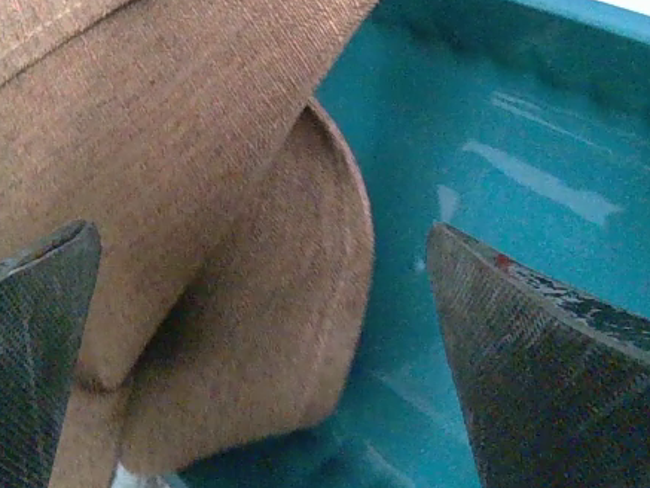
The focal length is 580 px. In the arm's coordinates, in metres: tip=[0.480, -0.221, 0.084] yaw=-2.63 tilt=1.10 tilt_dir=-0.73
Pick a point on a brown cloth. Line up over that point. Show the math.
Brown cloth: at (109, 58)
Where the gripper would land: (295, 235)
Error right in the image: about -0.037 m
Error up in the image: about 0.049 m
Image right, in the arm's axes = (cos(yaw), sin(yaw)) = (cos(-2.63), sin(-2.63)) = (-0.872, -0.490)
Image up, in the arm's axes = (-sin(yaw), cos(yaw)) = (0.490, -0.872)
Move = error right * image right + error up * image up = -0.037 * (-0.872, -0.490) + 0.049 * (0.490, -0.872) = (0.056, -0.025) m
New position = tip + move = (0.480, -0.221) + (0.056, -0.025) = (0.536, -0.246) m
Distance to move = sqrt(0.056^2 + (-0.025)^2) = 0.061 m
Already lined up (within 0.02 m)? 0.061 >= 0.02, so no
